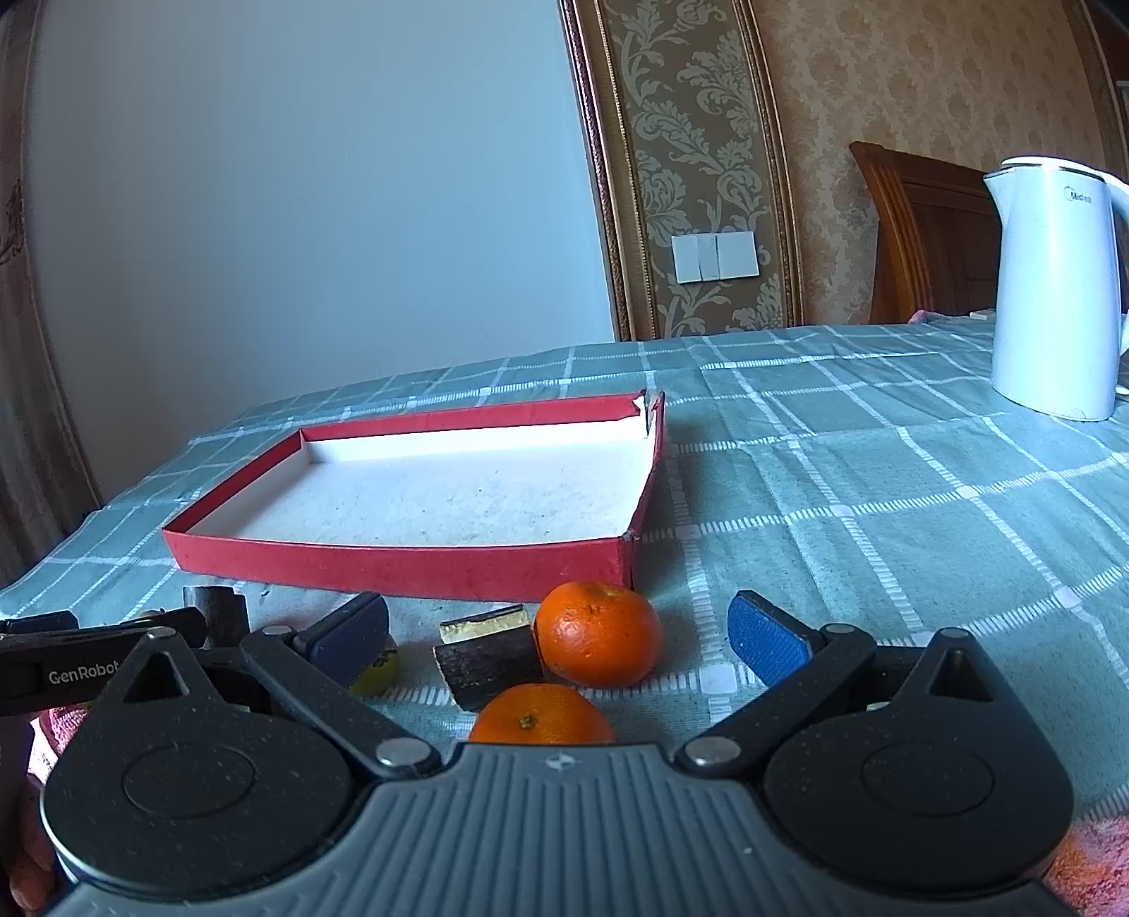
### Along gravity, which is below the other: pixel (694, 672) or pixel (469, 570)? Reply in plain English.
Pixel (694, 672) is lower.

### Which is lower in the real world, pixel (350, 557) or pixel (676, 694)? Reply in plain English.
Pixel (676, 694) is lower.

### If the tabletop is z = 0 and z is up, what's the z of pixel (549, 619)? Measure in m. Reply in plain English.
It's 0.033 meters up.

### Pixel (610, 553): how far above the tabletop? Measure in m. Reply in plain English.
Its height is 0.028 meters.

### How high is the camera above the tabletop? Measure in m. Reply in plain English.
It's 0.150 meters up.

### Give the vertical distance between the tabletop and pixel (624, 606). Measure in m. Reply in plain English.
Its height is 0.034 meters.

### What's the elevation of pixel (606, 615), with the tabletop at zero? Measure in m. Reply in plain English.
Its height is 0.034 meters.

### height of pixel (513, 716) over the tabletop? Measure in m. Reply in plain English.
It's 0.034 meters up.

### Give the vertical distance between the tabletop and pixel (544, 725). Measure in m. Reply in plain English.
Its height is 0.033 meters.

